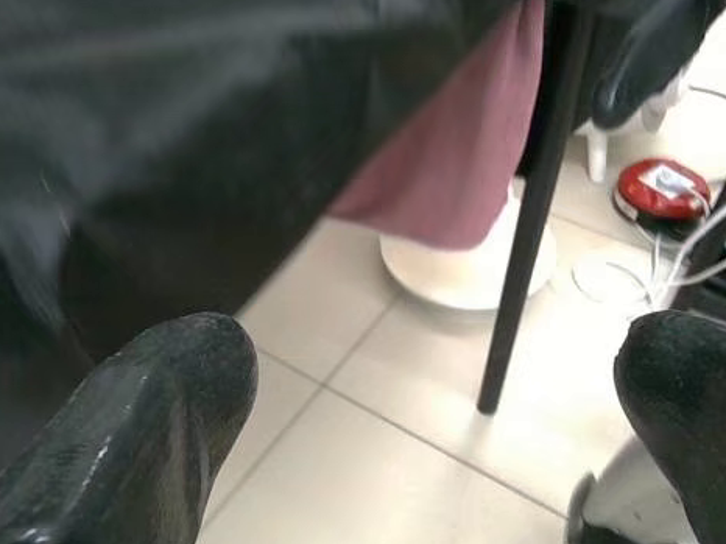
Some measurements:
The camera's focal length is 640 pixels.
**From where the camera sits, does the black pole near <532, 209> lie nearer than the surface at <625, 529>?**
Nope.

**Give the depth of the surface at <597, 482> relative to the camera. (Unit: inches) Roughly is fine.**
Its depth is about 18 inches.

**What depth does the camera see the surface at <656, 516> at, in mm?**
414 millimetres, roughly.

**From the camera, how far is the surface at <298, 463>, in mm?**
845 millimetres from the camera.

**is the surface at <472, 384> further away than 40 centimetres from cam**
Yep.

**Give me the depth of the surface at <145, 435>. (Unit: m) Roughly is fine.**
0.07 metres, roughly.

